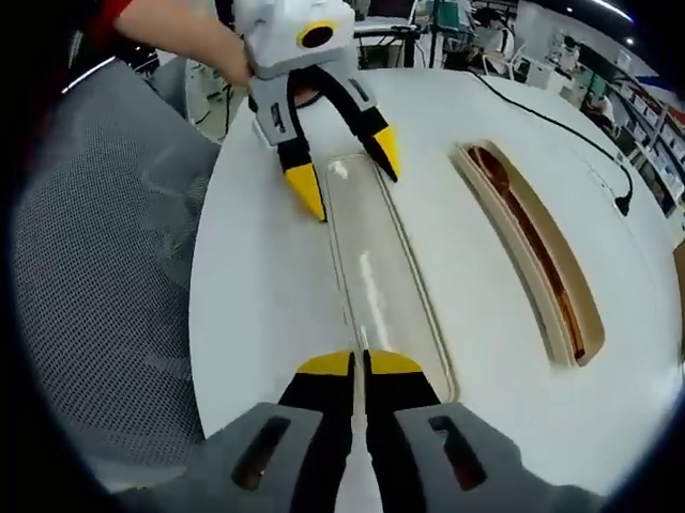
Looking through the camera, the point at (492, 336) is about 4.9 inches away.
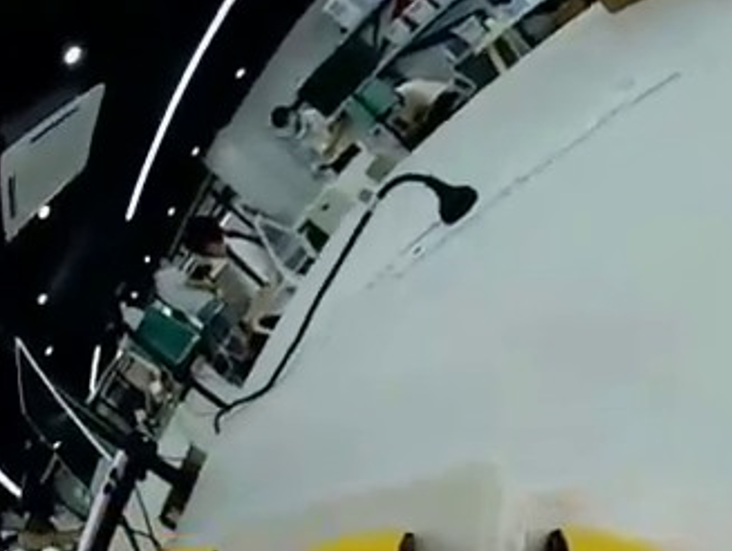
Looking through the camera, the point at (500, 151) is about 17.4 inches away.
